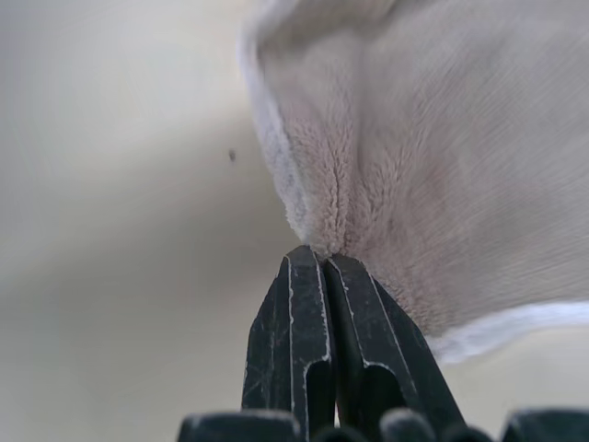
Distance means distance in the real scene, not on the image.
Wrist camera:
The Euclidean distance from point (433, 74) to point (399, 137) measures 2.7 centimetres.
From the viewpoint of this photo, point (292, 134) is 10.2 centimetres away.
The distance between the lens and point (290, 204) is 9.6 centimetres.
